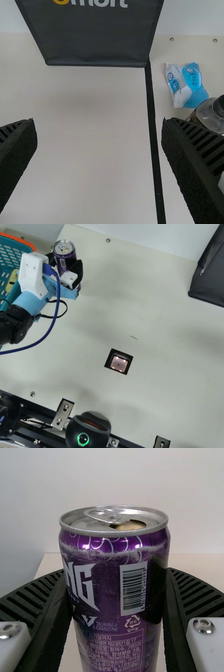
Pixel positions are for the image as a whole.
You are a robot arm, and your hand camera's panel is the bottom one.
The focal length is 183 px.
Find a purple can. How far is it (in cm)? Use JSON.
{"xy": [107, 557], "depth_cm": 7.5}
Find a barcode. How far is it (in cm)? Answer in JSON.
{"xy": [134, 588], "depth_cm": 8.4}
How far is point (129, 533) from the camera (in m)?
0.075
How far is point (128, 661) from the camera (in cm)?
10.2
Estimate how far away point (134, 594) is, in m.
0.086
